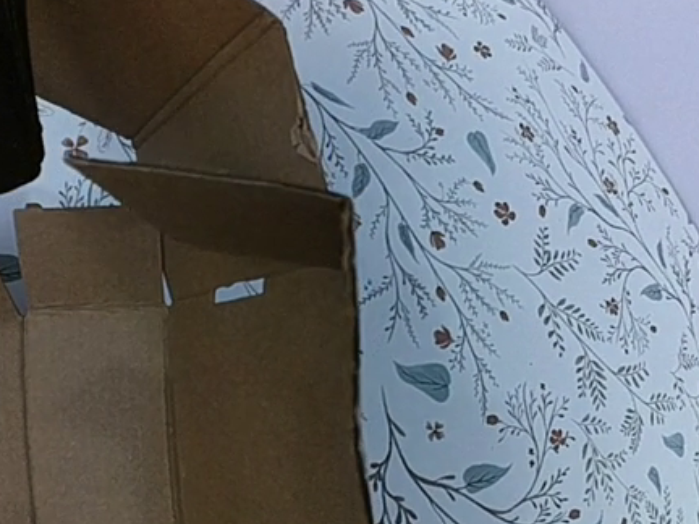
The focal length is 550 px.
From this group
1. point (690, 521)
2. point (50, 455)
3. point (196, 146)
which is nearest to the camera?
point (196, 146)

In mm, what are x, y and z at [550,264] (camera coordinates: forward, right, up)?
(342, 130, -1)

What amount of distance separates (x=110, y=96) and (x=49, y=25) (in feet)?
0.107

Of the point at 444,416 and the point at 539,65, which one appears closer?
the point at 444,416

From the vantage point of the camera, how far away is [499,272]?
1.047 ft

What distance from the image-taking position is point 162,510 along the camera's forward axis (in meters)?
0.180

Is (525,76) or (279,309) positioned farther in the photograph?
(525,76)

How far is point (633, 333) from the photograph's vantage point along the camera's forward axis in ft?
1.176

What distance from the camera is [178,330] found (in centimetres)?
18.9

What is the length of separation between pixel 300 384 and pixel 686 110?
0.463 m

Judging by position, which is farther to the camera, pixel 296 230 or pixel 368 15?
pixel 368 15

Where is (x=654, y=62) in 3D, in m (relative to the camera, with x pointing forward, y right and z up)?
(0.425, 0.273, 0.185)

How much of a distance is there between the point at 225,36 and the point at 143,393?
0.127 m

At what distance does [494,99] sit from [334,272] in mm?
300

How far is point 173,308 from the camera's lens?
193mm

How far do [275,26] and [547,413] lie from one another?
262 mm

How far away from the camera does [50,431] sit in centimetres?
17.5

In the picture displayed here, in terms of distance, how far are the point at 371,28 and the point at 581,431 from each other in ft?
0.958

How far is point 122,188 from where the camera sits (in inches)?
6.28

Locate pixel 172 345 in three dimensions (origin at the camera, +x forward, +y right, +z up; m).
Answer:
(0.192, -0.064, -0.030)

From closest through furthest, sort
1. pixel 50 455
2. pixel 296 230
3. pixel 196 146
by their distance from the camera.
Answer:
1. pixel 296 230
2. pixel 196 146
3. pixel 50 455

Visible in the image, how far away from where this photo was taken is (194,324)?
0.583ft

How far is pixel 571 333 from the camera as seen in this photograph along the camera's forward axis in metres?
0.329
